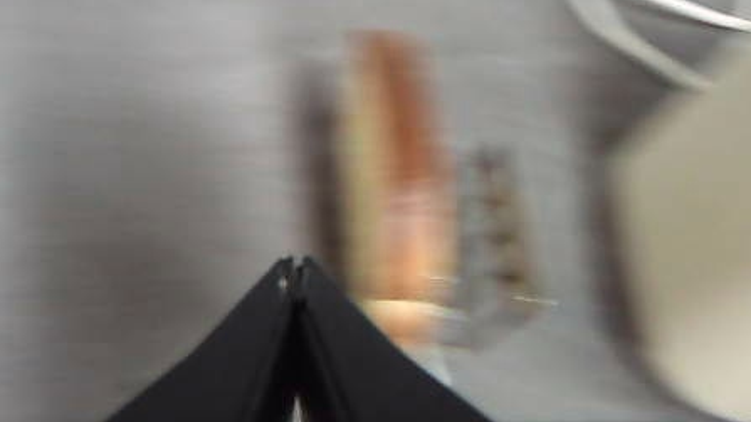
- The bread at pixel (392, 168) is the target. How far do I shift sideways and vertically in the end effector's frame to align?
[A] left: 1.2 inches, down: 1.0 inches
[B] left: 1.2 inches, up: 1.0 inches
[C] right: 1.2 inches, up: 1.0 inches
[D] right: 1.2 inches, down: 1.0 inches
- D
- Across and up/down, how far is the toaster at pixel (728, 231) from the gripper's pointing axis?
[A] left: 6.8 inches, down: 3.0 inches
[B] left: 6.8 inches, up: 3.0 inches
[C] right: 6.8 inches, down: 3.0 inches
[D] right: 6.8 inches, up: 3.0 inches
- C
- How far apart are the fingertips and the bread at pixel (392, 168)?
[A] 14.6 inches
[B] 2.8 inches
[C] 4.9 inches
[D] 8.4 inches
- C
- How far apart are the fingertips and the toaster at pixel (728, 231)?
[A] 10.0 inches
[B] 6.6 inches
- A
